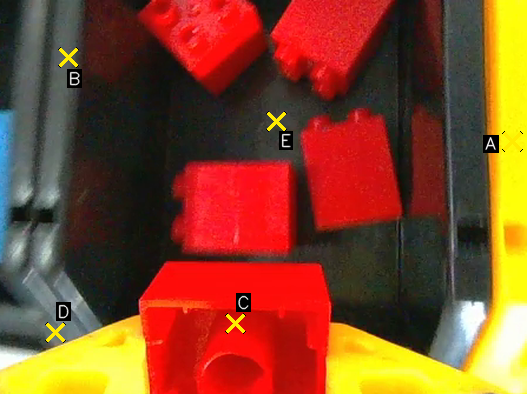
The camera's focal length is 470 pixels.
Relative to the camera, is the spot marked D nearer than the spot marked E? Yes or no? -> yes
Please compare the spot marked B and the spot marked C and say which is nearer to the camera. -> the spot marked C
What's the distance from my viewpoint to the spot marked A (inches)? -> around 4.3 inches
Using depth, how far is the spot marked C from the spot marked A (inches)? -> around 3.1 inches
